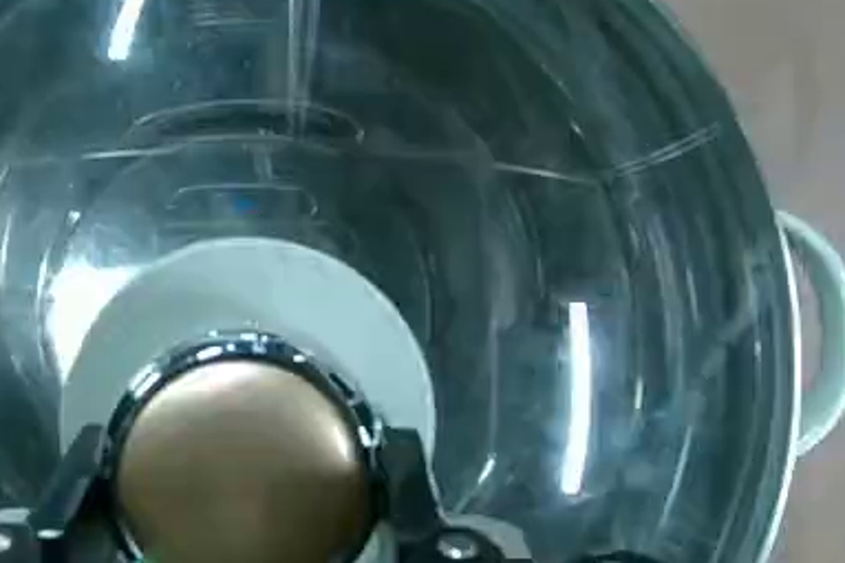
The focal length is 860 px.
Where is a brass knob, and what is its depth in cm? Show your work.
Pixel: (241, 464)
Edges: (120, 507), (365, 453)
Size in the image = √((365 - 120)² + (507 - 453)²) = 251 px
True size ≈ 3.9 cm
Distance = focal length × true size / size in the image = 860 × 3.9 / 251 = 13.4 cm
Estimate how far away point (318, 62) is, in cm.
20.1
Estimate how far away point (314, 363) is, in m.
0.14
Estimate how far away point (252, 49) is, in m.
0.20
